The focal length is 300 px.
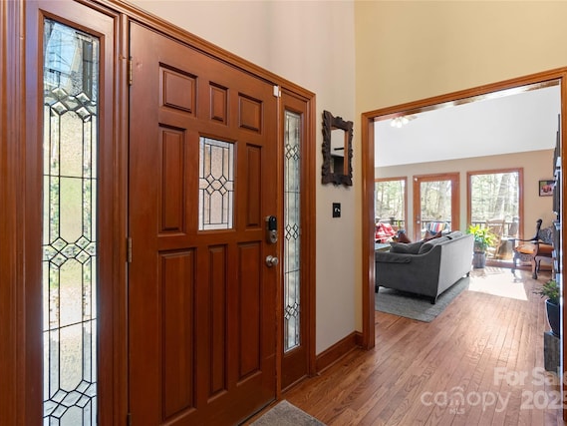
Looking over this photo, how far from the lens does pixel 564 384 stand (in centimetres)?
181

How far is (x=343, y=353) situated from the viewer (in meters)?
2.53

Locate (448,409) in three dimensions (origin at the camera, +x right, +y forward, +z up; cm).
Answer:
(102, 188, -121)

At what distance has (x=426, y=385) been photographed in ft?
6.96

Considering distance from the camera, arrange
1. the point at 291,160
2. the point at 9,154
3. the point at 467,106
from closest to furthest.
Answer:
the point at 9,154 < the point at 291,160 < the point at 467,106

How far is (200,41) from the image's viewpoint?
1.49 meters

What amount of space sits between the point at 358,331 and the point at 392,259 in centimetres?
174

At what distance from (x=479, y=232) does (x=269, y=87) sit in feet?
21.5

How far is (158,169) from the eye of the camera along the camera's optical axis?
1.33m

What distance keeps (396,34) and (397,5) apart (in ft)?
0.76

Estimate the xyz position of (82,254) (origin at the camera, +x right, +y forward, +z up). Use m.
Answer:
(-0.78, 1.15, -0.16)

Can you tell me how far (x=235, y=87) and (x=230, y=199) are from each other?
2.02 feet

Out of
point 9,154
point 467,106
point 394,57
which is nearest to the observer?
point 9,154

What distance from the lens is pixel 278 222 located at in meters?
1.94

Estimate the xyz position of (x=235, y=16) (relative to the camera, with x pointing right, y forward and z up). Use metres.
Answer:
(-0.27, 1.67, 1.09)

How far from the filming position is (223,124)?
1595 millimetres

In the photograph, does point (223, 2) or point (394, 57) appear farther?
point (394, 57)

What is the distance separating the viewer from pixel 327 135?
7.68 ft

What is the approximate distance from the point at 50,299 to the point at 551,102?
643 centimetres

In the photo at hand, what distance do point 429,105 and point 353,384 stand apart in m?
2.13

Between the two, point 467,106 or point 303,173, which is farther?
point 467,106

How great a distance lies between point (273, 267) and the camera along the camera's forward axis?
1.91m

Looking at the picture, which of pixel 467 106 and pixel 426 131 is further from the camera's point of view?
pixel 426 131
